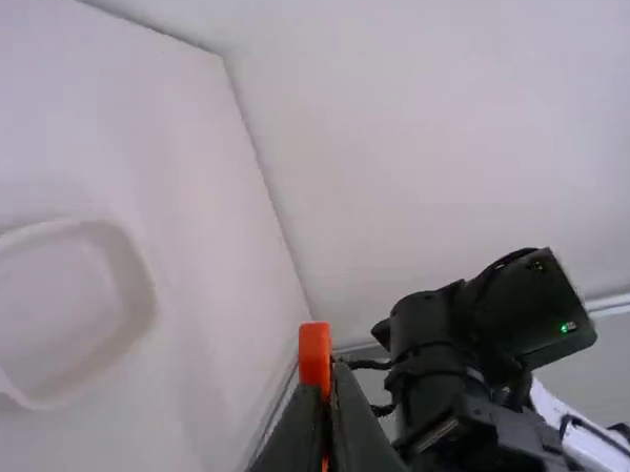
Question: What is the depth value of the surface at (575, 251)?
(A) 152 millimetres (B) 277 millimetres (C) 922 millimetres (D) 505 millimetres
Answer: C

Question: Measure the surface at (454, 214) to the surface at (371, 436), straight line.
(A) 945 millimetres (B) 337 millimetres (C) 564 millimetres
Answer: A

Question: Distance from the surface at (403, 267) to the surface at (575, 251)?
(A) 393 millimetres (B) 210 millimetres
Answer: A

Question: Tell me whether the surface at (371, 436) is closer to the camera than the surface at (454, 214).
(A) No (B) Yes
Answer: B

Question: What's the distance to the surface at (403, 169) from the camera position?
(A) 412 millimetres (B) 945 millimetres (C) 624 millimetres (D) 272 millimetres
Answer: B

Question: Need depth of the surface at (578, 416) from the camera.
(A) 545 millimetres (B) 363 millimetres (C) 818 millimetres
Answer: B

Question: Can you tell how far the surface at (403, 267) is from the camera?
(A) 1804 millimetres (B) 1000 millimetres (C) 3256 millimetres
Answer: B

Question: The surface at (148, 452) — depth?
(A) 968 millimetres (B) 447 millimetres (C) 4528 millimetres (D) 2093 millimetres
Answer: B

